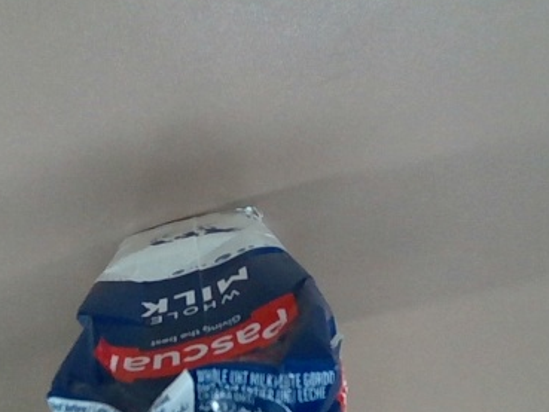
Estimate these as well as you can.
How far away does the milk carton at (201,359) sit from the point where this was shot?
5 inches
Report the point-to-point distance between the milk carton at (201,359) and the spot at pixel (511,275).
9 inches
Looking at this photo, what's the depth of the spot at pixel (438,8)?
11 inches
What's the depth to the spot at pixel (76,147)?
11 inches
